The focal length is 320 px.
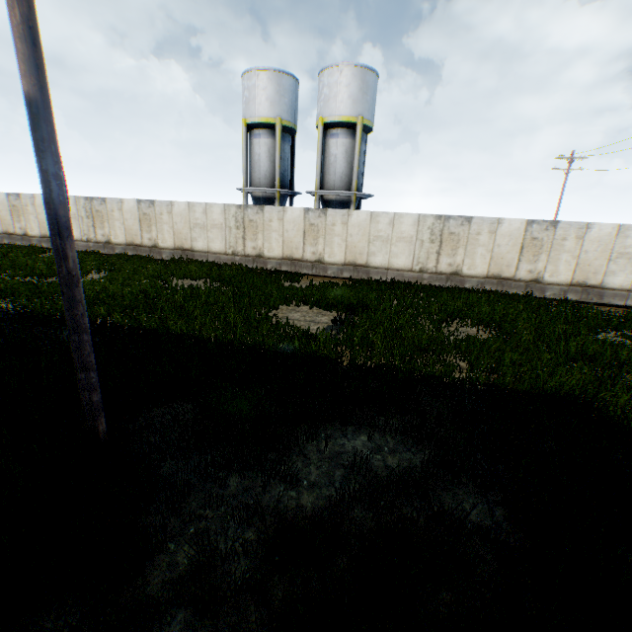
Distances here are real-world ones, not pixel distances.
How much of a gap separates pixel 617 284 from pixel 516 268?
4.35 metres

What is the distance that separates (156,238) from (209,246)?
386 cm

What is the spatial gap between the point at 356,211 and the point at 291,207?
365 centimetres

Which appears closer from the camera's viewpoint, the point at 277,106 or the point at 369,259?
the point at 369,259

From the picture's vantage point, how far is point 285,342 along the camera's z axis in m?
7.41

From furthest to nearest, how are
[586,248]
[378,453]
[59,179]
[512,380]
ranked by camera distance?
1. [586,248]
2. [512,380]
3. [378,453]
4. [59,179]

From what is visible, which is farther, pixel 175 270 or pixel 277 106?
pixel 277 106

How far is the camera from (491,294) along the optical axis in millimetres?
13875

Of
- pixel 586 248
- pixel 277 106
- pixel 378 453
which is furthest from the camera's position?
pixel 277 106

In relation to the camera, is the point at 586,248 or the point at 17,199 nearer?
the point at 586,248

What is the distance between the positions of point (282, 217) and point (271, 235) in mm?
1245

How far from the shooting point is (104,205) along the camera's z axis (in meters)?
20.7

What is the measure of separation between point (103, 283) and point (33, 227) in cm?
1701

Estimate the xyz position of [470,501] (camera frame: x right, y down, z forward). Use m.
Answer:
(1.97, 2.36, 4.03)

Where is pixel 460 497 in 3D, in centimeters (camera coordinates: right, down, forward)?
(187, 234, 408)

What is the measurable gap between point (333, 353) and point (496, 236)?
41.6ft

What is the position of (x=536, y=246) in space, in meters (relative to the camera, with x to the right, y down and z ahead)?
(10.59, -3.34, 15.16)

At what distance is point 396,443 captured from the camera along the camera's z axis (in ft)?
16.4

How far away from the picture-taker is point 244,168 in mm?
23672

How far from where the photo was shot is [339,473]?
434cm

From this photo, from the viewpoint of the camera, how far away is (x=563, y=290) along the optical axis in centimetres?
1535

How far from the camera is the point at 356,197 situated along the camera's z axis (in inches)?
919

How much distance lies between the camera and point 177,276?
15.2 meters
